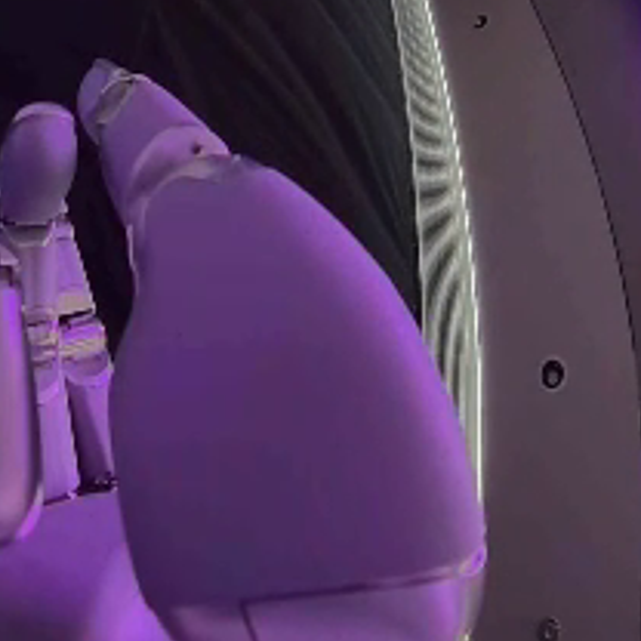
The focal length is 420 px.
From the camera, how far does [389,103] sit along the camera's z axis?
176.8 cm

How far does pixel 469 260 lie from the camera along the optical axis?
162.6cm

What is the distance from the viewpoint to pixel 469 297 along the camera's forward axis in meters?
1.576

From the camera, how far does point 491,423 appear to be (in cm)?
140.0

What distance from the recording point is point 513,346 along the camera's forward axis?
144.5 cm

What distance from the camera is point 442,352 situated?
153.6 cm

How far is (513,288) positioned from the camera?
1.508 metres
